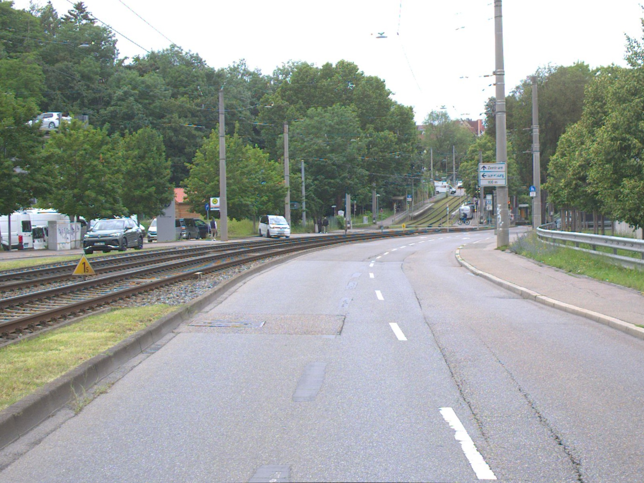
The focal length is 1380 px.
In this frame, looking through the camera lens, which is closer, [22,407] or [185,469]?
[185,469]

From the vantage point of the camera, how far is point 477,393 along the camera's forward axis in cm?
1246

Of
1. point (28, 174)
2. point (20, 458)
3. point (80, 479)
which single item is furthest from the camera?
point (28, 174)

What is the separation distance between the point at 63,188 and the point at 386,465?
65480 millimetres

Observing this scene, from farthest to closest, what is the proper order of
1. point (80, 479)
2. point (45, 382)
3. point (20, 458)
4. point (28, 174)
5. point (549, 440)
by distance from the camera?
1. point (28, 174)
2. point (45, 382)
3. point (549, 440)
4. point (20, 458)
5. point (80, 479)

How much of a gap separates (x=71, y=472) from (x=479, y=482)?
245 cm

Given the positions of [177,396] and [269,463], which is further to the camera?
[177,396]

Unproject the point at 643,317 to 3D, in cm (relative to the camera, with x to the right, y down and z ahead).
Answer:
(475, 111, 2036)

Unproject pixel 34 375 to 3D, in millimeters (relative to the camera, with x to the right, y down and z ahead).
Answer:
(-2452, 1135, 11793)

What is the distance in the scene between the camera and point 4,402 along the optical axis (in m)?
10.2

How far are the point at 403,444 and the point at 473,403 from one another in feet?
7.19

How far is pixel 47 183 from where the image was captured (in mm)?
71046

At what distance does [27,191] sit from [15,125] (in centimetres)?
340

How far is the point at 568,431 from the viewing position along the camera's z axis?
1024 centimetres

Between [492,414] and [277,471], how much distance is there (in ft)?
10.1

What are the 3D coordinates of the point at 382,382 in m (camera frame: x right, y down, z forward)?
(0.57, 1.32, 12.95)

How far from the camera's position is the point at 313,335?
1817 centimetres

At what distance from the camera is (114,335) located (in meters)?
15.9

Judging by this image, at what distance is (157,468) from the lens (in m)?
8.59

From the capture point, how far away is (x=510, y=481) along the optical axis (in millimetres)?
8235

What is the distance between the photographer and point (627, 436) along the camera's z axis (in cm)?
1000

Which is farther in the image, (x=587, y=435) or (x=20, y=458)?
(x=587, y=435)

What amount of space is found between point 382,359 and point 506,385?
2.47m
